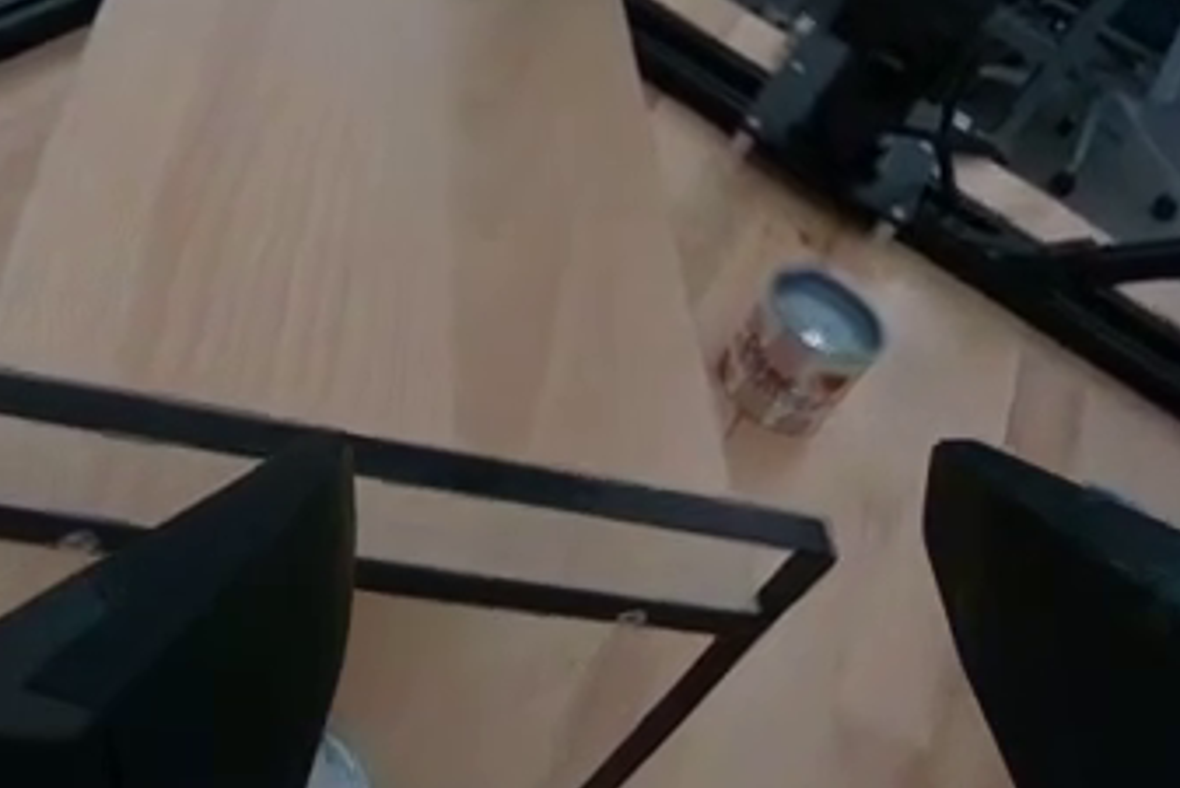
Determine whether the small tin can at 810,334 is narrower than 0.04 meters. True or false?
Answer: false
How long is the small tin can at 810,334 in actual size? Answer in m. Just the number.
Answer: 0.081
